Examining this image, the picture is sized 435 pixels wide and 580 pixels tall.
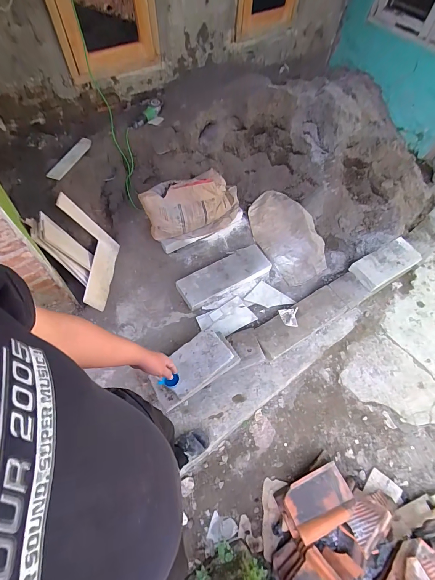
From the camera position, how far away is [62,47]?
1.414 m

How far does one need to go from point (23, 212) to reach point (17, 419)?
1601mm

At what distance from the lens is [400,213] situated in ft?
6.354

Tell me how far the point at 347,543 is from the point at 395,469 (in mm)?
428

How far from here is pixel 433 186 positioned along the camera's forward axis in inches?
83.66

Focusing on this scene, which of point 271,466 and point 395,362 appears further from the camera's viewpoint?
point 395,362

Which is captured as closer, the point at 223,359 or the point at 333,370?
the point at 223,359

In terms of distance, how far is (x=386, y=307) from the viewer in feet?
5.841

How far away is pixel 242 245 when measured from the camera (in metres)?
1.980

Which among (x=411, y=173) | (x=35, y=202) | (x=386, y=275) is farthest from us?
(x=411, y=173)

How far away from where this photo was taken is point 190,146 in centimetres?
198.7

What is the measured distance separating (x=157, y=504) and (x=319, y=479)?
4.013ft

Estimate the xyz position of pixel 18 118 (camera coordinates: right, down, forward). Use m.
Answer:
(-1.069, -0.918, 1.556)

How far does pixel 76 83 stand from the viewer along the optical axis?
5.096 ft

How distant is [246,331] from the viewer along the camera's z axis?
1.610 metres

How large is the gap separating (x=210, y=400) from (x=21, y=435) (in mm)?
1347

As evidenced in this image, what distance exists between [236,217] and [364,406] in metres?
1.392

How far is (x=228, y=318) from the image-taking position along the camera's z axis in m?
1.680

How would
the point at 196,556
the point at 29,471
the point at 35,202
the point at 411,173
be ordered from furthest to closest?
the point at 411,173 → the point at 35,202 → the point at 196,556 → the point at 29,471

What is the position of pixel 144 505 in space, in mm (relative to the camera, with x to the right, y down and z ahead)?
(-77, 228, 290)

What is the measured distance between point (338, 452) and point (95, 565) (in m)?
1.505

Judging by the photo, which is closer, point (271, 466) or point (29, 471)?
point (29, 471)

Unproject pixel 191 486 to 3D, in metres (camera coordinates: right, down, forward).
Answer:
(-0.122, 0.948, 1.321)
